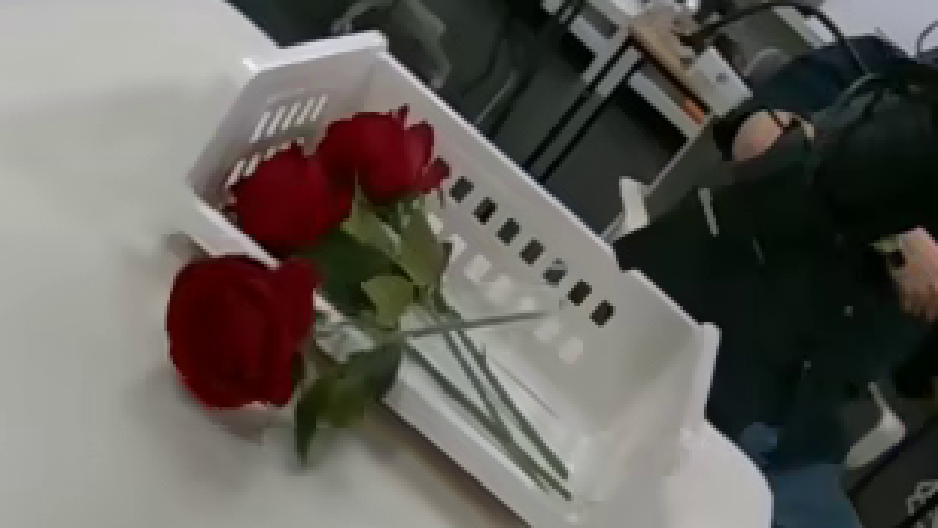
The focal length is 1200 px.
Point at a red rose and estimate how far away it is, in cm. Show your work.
Pixel: (235, 329)
Edges: (231, 409), (246, 258)
Apparent size = sqrt((246 - 231)**2 + (409 - 258)**2) = 152 px
Actual size ~ 8.1 cm
Distance from the camera = focal length * actual size / apparent size = 1200 * 8.1 / 152 = 63.9 cm
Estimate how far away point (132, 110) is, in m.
0.848
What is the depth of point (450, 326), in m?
0.903
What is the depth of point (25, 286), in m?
0.630
